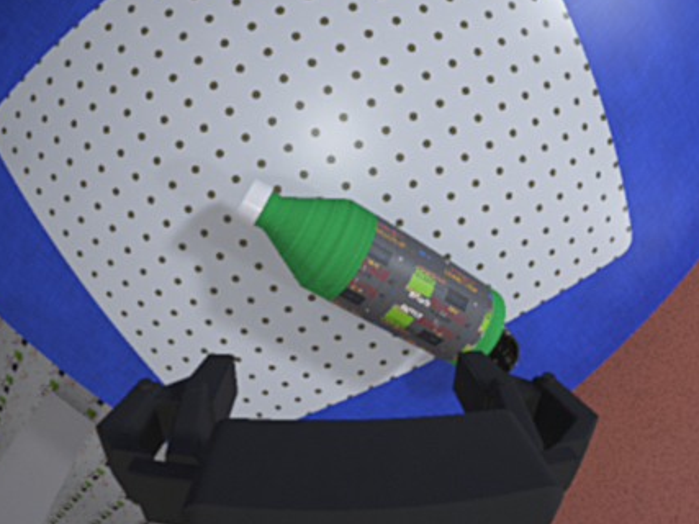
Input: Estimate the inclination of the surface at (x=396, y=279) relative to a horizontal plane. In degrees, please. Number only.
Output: 21
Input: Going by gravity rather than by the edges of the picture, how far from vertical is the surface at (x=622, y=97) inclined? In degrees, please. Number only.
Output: 90
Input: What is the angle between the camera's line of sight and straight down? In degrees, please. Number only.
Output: 23
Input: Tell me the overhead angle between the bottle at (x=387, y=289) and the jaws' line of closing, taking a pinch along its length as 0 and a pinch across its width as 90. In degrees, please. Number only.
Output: 31
